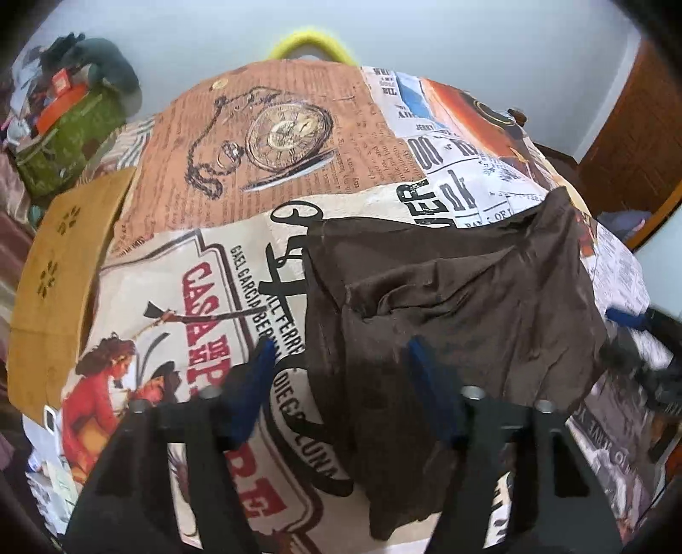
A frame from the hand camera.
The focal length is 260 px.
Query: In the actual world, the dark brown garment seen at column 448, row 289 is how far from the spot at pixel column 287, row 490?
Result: 16.3 cm
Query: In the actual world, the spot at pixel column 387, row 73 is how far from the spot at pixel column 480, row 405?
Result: 56.1 cm
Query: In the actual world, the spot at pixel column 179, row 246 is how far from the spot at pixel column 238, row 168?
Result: 13.2 cm
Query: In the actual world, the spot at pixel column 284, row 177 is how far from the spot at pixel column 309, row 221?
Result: 10.1 cm
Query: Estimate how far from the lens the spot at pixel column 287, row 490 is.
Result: 11.3 cm
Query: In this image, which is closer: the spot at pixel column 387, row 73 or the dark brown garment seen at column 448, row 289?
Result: the dark brown garment seen at column 448, row 289
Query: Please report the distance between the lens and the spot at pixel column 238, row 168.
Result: 31.8 cm
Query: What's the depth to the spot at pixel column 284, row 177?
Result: 31.1 cm
